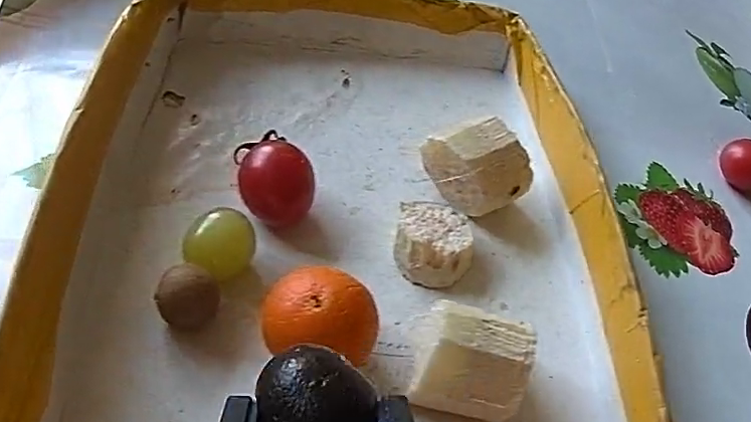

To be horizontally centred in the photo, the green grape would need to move right.
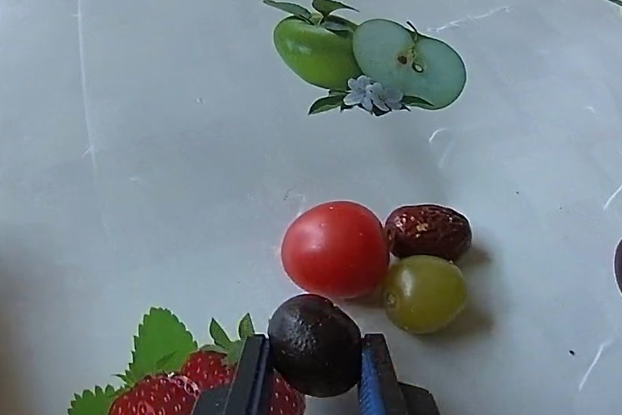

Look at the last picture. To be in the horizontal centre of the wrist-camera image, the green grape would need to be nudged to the left.
